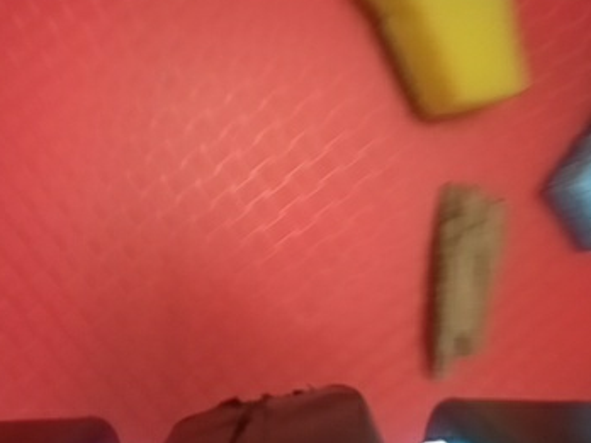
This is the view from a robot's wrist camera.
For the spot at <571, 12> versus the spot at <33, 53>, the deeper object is the spot at <571, 12>.
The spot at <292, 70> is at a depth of 7.7 inches.
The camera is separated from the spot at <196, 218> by 7.6 inches.
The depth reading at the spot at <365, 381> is 8.0 inches.
